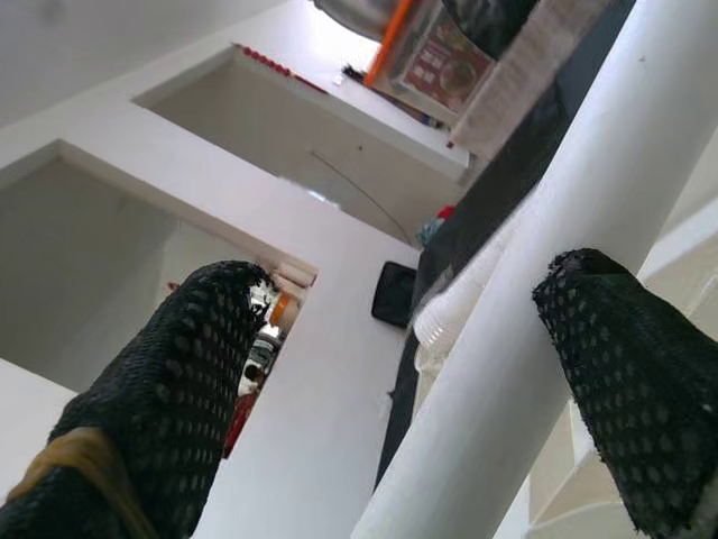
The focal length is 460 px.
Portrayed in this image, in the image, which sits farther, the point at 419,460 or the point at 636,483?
the point at 419,460

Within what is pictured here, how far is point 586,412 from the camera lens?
82mm

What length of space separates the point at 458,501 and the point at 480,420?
0.056 feet

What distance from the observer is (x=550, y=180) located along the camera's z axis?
0.361 feet

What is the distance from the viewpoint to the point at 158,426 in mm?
60

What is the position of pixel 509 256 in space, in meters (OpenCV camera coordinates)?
(0.036, -0.002, 0.108)

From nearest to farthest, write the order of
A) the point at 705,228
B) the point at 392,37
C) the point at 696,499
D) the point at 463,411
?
the point at 696,499 < the point at 463,411 < the point at 705,228 < the point at 392,37

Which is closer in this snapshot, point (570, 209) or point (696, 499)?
point (696, 499)

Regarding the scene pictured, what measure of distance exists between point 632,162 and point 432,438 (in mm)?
74

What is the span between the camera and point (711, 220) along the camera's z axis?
0.203 meters

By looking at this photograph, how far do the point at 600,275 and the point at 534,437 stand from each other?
0.039 m

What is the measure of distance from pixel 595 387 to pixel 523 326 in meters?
0.022

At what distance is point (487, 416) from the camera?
0.096 meters

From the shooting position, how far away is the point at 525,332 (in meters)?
0.098

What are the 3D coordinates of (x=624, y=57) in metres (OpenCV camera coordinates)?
(0.065, -0.051, 0.110)

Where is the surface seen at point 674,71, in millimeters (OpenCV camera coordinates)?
(74, -46, 107)

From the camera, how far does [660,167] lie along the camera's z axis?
0.099 m

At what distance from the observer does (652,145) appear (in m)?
0.098

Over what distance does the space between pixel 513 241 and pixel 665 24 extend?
6.7 cm

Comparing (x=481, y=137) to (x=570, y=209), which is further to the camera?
(x=481, y=137)

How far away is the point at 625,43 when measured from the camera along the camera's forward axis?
0.377 ft

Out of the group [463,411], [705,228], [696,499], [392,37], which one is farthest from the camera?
[392,37]

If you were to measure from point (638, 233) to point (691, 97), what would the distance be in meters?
0.035
